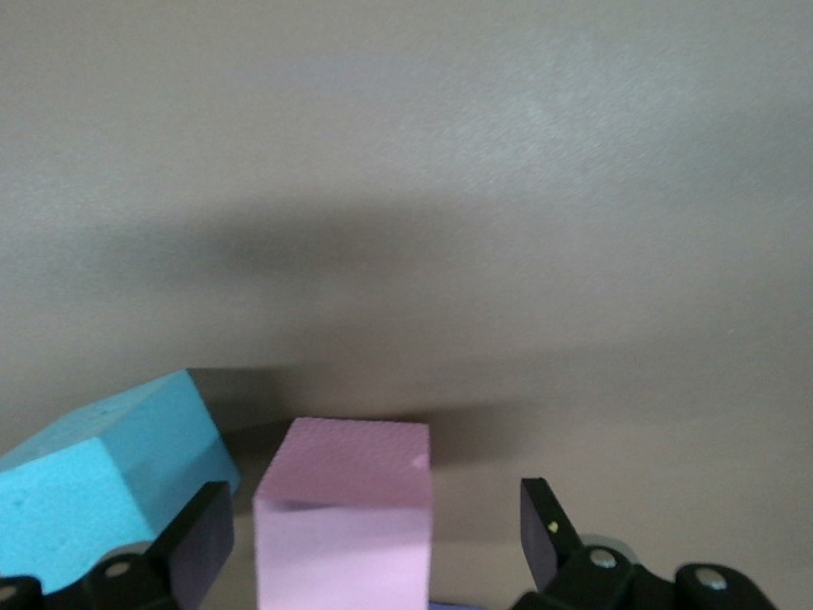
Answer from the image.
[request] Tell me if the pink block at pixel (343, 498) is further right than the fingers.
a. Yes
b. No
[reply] b
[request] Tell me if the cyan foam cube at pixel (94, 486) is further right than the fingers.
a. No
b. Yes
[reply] a
